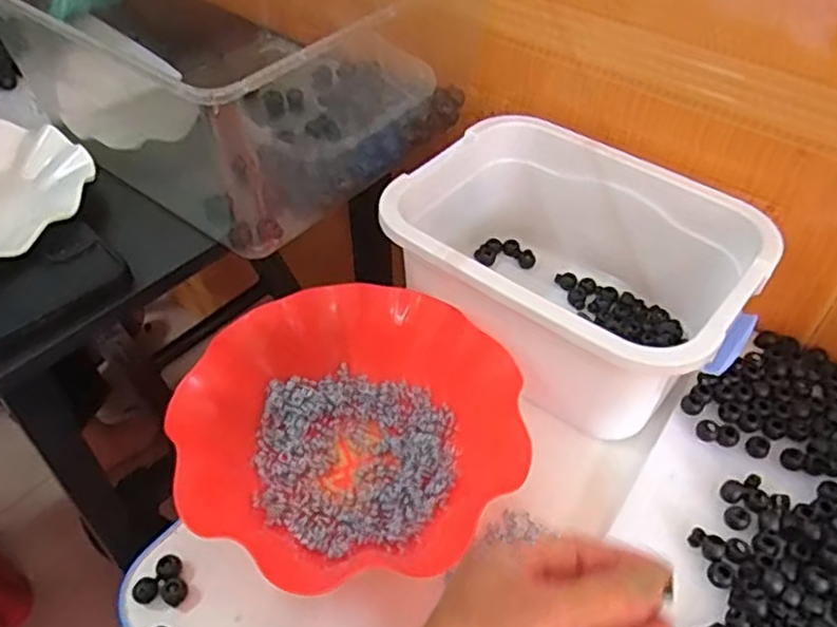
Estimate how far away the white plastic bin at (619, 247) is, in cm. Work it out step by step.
Opposite edges: (420, 166), (703, 370)
Physical span ≈ 26.7 cm
Span in the image = √((703 − 420)² + (370 − 166)²) = 349 px
Focal length ≈ 690 px
Distance from the camera = focal length × physical span ÷ span in the image = 690 × 26.7 ÷ 349 = 52.8 cm
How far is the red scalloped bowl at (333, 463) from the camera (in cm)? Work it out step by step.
Opposite edges: (167, 433), (530, 435)
Physical span ≈ 24.9 cm
Span in the image = √((530 − 167)² + (435 − 433)²) = 363 px
Distance from the camera = focal length × physical span ÷ span in the image = 690 × 24.9 ÷ 363 = 47.3 cm
